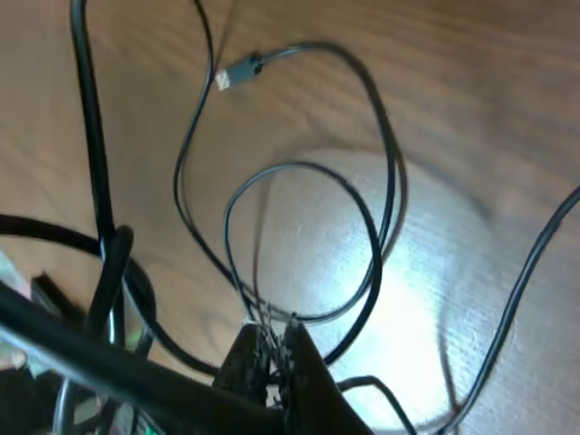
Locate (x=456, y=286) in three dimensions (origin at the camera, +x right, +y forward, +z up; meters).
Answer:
(0.101, 0.246, -0.043)

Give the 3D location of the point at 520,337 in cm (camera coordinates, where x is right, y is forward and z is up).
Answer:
(13.2, 23.2, -6.9)

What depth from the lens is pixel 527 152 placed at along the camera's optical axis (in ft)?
0.69

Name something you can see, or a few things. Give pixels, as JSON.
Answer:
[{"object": "thick black wire", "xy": [29, 307]}]

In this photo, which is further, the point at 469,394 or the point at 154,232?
the point at 154,232

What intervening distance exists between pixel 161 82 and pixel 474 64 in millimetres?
270

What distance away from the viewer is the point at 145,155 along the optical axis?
40.0 centimetres

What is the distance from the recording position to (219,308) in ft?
1.25

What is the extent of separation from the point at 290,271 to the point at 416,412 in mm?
134

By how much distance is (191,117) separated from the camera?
1.152ft

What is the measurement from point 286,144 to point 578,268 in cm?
19.3

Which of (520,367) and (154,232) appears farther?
(154,232)

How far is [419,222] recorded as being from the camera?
0.826 feet

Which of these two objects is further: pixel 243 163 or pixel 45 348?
pixel 243 163

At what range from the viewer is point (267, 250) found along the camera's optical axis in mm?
329

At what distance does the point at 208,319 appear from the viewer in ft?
1.29

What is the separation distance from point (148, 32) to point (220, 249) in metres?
0.22

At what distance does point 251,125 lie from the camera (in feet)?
1.02
